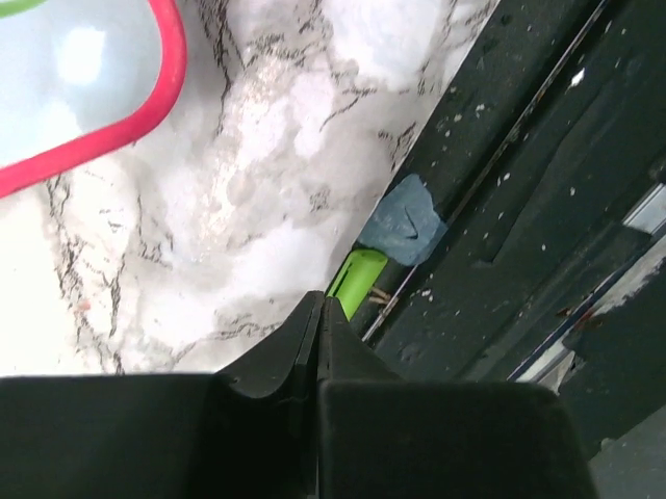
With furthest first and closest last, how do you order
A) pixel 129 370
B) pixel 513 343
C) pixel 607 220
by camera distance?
pixel 129 370, pixel 513 343, pixel 607 220

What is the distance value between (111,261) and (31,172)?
76mm

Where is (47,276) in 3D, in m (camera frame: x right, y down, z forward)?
(-0.124, 0.009, 0.173)

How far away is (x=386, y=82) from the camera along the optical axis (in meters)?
0.126

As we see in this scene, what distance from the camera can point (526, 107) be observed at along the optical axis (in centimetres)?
13.9

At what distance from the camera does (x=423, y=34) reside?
4.70 inches

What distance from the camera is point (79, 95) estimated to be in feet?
0.317

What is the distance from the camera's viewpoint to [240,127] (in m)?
0.137

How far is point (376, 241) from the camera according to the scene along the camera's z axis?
17.0 centimetres

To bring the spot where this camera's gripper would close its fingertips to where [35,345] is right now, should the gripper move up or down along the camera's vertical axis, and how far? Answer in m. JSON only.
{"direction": "down", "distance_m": 0.025}

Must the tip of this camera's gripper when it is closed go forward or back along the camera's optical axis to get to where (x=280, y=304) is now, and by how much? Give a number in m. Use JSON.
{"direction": "forward", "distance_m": 0.021}

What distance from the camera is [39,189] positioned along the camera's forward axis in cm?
15.4

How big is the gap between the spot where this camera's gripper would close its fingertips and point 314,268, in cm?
1.8

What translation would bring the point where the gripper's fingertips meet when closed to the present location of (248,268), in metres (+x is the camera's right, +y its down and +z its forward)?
(-0.029, -0.013, 0.014)

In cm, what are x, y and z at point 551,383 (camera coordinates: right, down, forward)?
(9.2, 5.5, 17.3)

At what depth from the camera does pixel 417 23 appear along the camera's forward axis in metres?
0.118

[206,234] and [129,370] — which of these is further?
[129,370]

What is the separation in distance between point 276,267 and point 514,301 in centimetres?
9.6

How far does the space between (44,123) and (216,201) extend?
6.1 centimetres

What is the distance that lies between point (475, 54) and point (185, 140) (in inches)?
4.02

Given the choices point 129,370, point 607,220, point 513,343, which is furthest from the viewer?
point 129,370

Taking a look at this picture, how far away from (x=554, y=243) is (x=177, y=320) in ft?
0.514

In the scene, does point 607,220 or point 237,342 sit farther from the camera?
point 237,342

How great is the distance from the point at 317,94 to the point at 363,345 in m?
0.081

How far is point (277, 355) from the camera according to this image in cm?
8.8

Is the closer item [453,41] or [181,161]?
[453,41]

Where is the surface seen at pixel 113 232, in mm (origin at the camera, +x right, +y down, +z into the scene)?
(-88, -9, 160)
